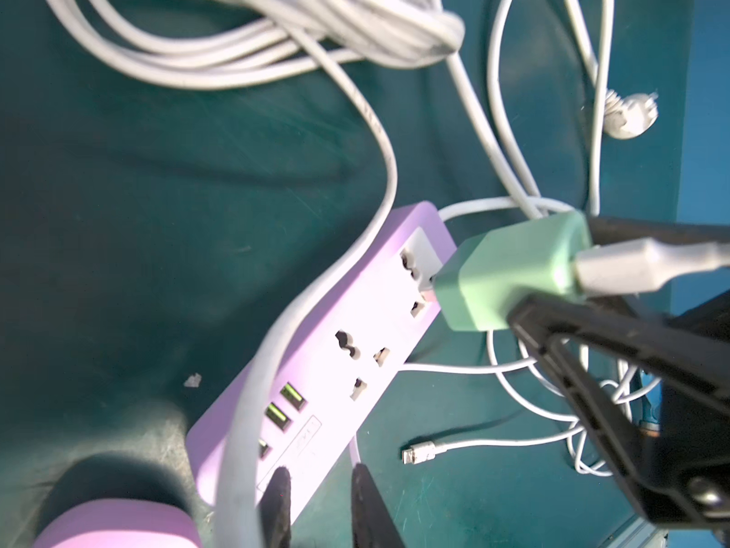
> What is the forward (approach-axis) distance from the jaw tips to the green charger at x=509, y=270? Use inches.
1.4 in.
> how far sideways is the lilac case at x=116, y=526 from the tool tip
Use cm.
7.3 cm to the left.
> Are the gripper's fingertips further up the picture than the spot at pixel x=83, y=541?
Yes.
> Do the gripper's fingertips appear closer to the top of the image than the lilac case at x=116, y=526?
Yes.
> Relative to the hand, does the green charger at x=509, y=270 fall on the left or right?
Right.
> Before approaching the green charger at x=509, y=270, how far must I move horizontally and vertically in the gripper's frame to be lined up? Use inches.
2.5 in to the right; 1.9 in up.
